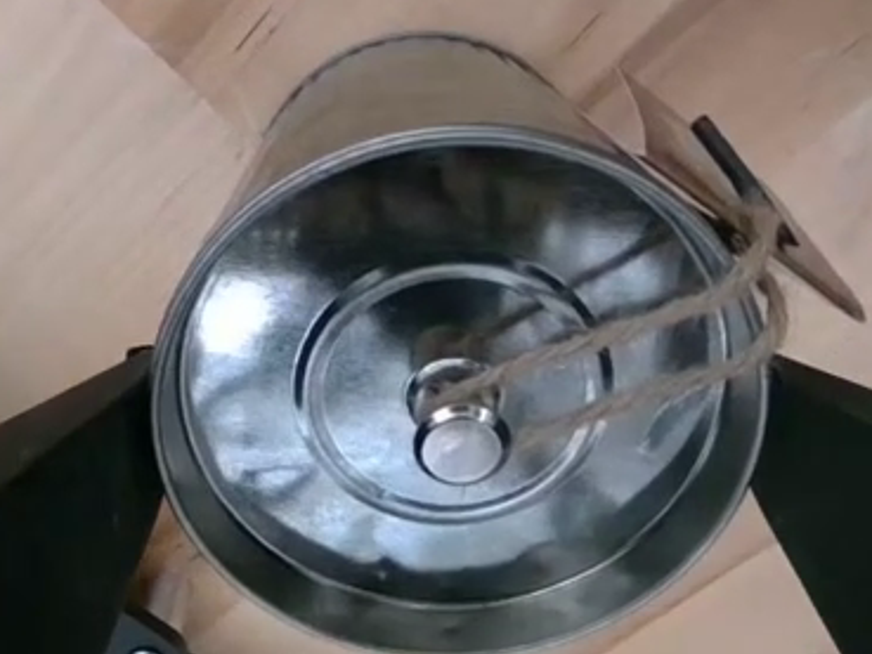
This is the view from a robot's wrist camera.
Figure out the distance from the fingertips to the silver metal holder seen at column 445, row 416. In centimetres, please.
approx. 1.4 cm
